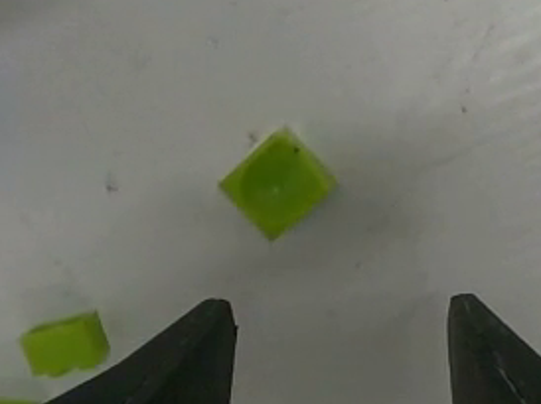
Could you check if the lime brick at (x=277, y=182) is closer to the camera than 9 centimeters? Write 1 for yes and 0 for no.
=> 0
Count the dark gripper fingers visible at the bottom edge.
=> Two gripper fingers.
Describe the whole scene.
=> A lime green block sits on a pale, slightly marked surface, with another green block at the lower left and a bit of green at the bottom left corner. Two dark gripper fingers reach in from the bottom edge. The image is a bit blurry.
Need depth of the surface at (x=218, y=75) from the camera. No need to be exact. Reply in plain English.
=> Its depth is about 16 centimeters.
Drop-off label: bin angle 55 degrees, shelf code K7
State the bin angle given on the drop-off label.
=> 55 degrees
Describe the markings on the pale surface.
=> The pale surface has a few small dark specks and faint smudges.
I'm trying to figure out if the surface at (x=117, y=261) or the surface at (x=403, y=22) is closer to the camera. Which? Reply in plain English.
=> The surface at (x=403, y=22) is in front.
